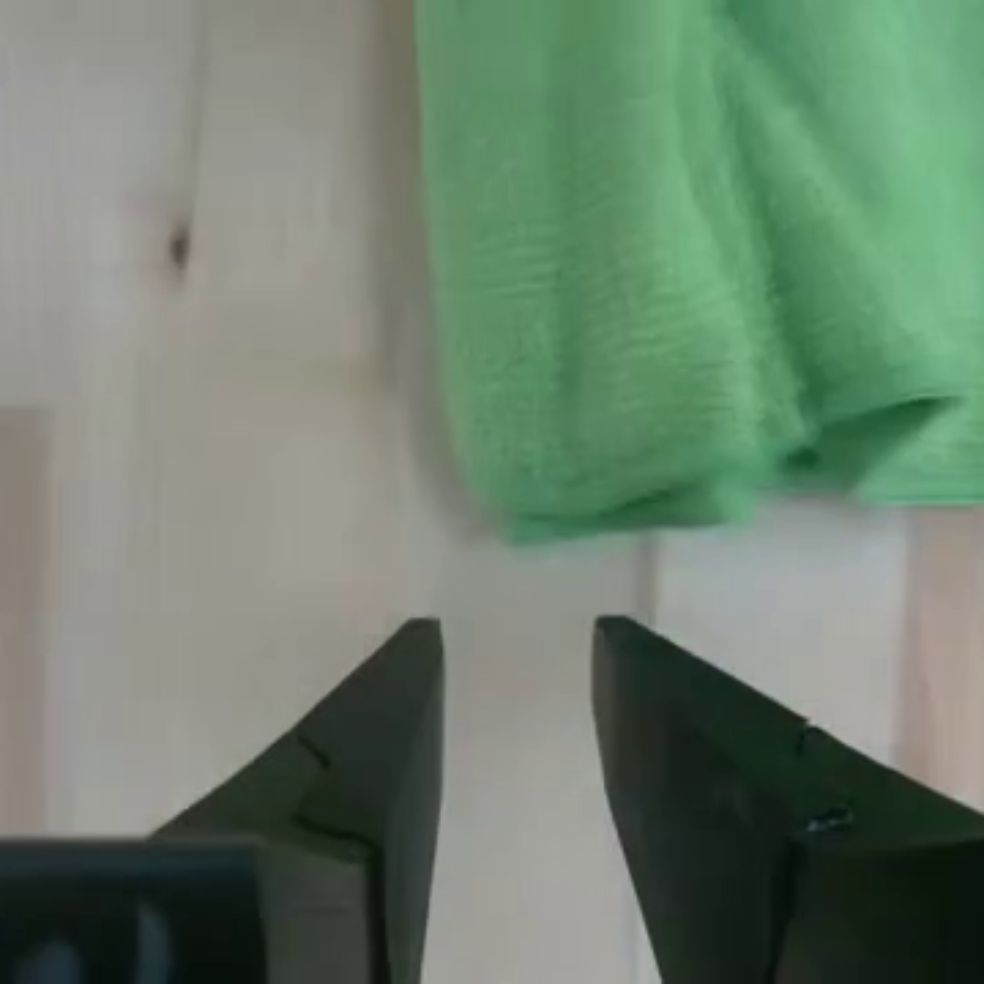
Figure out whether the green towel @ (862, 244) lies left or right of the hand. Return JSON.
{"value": "right"}

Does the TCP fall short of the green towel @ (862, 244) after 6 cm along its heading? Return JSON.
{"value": false}

